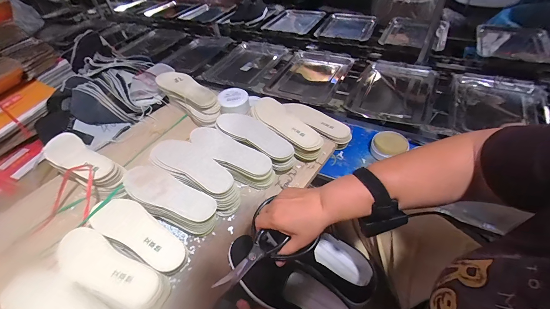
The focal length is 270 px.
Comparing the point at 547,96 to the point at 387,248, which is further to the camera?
the point at 547,96

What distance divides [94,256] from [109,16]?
6.781ft

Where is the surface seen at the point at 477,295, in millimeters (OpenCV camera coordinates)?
(196, 136, 260)

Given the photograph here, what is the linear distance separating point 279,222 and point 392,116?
63.3 cm

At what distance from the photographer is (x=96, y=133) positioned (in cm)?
85.1

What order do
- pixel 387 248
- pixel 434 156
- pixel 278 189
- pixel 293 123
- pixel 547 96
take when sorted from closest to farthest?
pixel 434 156 → pixel 387 248 → pixel 278 189 → pixel 293 123 → pixel 547 96

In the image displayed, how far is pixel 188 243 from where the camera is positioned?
1.978 ft

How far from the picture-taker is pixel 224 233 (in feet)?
2.032

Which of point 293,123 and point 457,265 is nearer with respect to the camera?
point 457,265

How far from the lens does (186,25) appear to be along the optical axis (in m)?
1.735

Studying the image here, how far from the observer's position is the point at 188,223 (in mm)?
562

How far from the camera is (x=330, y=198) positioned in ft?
1.286

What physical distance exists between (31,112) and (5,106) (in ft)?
0.429

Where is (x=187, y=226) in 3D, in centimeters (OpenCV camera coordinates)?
(-18.5, 15.2, 56.9)

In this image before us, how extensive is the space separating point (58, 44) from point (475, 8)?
2511mm

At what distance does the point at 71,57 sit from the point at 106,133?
0.613m

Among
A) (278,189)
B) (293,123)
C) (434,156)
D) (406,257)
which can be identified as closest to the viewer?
(434,156)

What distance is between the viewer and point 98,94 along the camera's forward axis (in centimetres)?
84.7

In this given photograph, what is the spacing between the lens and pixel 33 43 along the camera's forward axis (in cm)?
97.6

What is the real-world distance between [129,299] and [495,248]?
536 mm

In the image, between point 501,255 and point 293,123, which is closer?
point 501,255

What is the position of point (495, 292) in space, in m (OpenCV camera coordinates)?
(0.203, 0.127, 0.248)

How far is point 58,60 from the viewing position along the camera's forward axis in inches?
40.37
